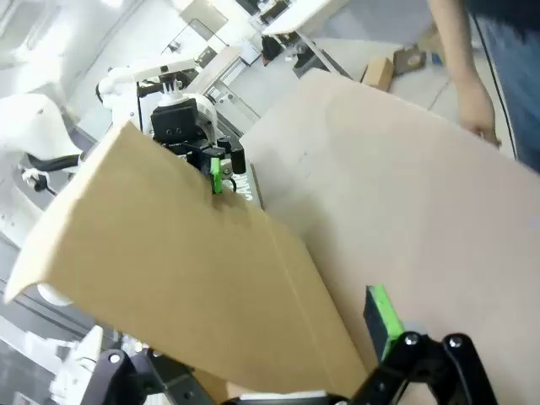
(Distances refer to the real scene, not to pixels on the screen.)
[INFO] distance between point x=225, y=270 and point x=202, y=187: 9.5 cm.
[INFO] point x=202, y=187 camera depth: 26.0 cm.
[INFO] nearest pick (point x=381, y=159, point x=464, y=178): Point x=464, y=178.
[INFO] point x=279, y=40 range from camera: 400.1 cm.
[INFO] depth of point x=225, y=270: 19.2 cm.
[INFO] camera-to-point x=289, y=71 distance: 348.7 cm.
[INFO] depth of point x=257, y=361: 14.8 cm.
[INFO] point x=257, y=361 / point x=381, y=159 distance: 32.0 cm.
